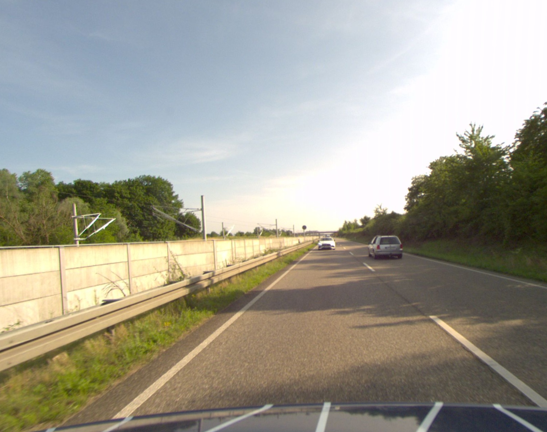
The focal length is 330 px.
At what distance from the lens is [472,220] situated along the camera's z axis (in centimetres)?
2252

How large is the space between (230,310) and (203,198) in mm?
26857

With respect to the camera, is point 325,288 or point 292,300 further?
point 325,288

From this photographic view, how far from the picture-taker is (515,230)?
16371 millimetres

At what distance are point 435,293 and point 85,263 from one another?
16137 millimetres

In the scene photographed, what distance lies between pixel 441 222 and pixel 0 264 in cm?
2926

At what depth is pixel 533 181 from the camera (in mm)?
16595

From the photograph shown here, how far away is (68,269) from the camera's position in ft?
54.0

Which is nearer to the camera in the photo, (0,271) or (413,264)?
(0,271)

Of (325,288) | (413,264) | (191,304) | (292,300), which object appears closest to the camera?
(191,304)

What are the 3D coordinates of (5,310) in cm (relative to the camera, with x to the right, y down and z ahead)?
(-930, 346, 1344)

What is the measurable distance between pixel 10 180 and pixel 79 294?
81.7 m

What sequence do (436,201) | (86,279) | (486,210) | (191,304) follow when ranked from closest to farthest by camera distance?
1. (191,304)
2. (86,279)
3. (486,210)
4. (436,201)

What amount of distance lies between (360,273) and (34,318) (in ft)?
42.6

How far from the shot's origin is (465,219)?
2424cm

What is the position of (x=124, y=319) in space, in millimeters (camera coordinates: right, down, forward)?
(-2094, 1536, 5187)

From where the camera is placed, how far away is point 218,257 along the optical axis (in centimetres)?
3044

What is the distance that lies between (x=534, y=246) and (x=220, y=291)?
15.6 meters

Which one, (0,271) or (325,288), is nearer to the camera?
(325,288)

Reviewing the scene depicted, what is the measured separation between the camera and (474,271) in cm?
1186

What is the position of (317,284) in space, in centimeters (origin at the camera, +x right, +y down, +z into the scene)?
(160, 233, 1096)

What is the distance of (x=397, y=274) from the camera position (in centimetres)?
1236

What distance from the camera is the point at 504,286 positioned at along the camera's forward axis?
845cm
